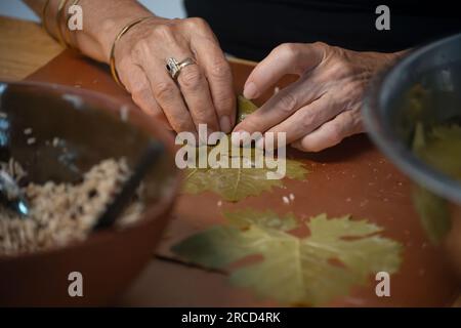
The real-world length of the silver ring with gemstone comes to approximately 20 millimetres.
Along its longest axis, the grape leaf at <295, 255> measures 147 millimetres.
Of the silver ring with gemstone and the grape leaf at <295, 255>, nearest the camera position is the grape leaf.
